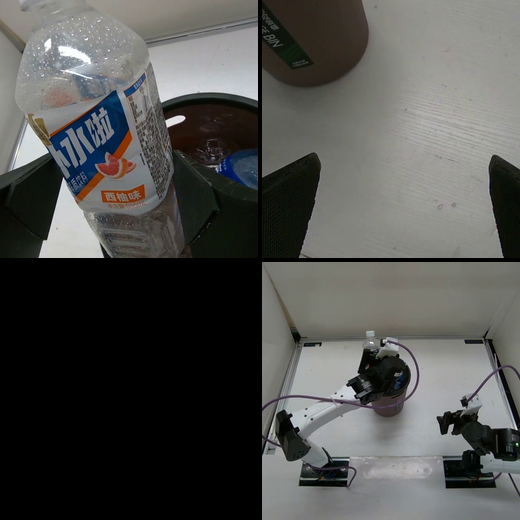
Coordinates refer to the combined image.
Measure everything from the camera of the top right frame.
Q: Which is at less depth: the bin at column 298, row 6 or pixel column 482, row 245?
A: The bin at column 298, row 6.
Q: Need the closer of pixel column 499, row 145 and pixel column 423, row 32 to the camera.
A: Pixel column 499, row 145 is in front.
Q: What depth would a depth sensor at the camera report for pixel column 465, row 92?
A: Estimated at 15.1 inches.
